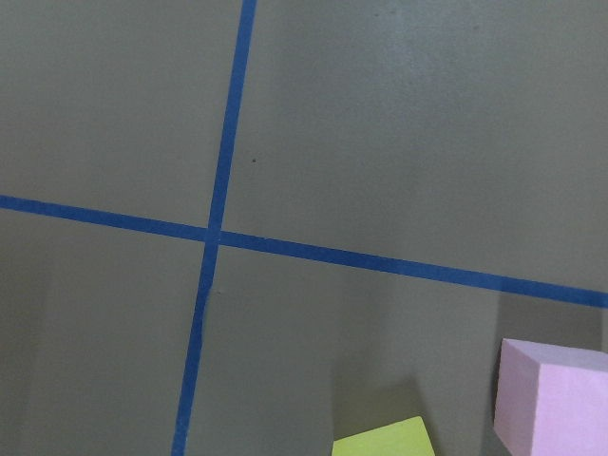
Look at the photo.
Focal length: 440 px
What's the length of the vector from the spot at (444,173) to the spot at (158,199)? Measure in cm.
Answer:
The distance is about 20.0 cm.
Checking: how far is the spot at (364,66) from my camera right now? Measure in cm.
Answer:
Roughly 29.9 cm from the viewpoint.
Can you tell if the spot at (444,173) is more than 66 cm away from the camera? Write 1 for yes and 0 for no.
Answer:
0
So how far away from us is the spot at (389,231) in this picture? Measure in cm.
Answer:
29.7 cm from the camera.
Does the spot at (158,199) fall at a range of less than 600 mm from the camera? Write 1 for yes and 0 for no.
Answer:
1
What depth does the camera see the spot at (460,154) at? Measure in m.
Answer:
Depth: 0.292 m.
